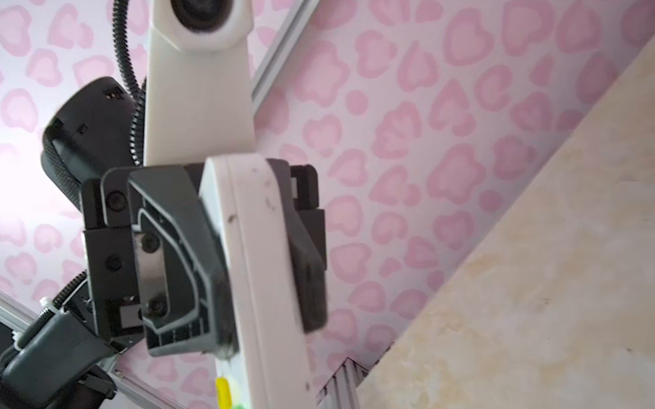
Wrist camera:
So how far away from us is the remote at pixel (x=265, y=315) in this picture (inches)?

3.0 in

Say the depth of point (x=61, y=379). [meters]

0.312 m

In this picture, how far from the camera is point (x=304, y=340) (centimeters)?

7.8 cm

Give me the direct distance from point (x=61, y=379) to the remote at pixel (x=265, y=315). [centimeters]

36.4 cm

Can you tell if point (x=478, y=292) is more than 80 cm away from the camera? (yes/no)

no

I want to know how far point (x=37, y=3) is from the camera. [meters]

0.563 m

